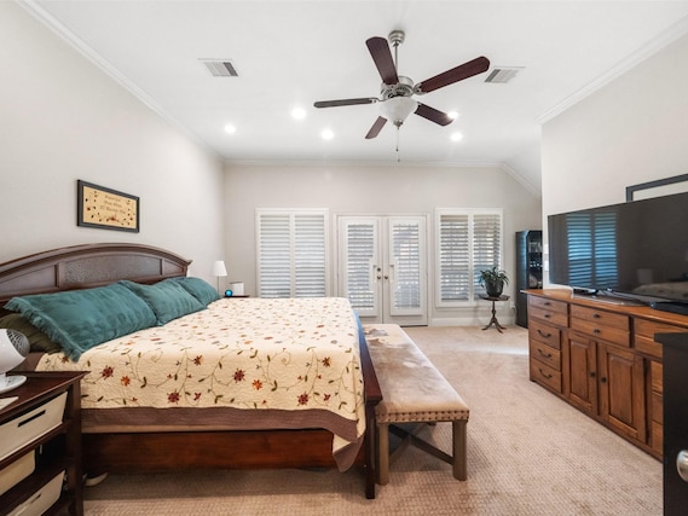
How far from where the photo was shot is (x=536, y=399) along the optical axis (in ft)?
8.63

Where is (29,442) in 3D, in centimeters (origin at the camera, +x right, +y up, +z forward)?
(-135, -79, 132)

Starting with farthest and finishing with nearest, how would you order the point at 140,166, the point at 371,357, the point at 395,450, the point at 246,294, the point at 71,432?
the point at 246,294
the point at 140,166
the point at 371,357
the point at 395,450
the point at 71,432

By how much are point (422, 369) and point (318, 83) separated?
2631 mm

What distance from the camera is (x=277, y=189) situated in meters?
5.11

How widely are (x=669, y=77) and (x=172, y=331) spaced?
403 centimetres

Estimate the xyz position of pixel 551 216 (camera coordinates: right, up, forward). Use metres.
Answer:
(2.05, 0.41, 2.92)

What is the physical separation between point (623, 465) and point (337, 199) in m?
4.43

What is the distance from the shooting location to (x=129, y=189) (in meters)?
2.85

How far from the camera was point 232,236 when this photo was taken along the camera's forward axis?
5120 mm

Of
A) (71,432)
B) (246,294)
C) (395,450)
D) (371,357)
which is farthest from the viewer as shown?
(246,294)

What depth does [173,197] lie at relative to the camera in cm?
356

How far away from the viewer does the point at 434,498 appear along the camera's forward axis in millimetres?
1611

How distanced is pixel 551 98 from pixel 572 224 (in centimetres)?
139

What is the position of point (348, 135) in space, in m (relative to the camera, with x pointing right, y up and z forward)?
(0.07, 1.65, 4.07)

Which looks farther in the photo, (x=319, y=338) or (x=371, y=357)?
(x=371, y=357)

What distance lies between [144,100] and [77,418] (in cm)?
287

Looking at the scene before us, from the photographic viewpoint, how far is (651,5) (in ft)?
6.29

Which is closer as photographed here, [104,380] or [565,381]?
[104,380]

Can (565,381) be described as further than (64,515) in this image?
Yes

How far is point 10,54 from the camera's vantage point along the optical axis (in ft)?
6.11

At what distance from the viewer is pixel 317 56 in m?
2.44

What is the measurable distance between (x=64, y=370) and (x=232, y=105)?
2.78 metres
